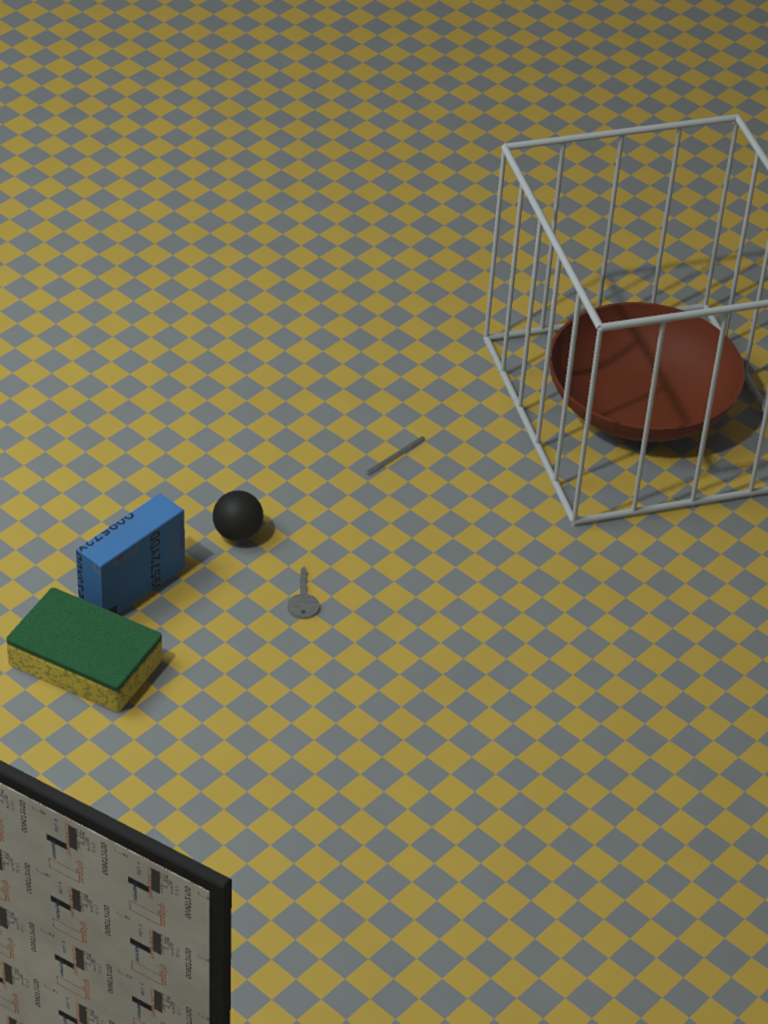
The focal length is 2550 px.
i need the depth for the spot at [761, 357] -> 234 centimeters.
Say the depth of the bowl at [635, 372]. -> 231 centimeters.
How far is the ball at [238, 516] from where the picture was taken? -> 210 centimeters.
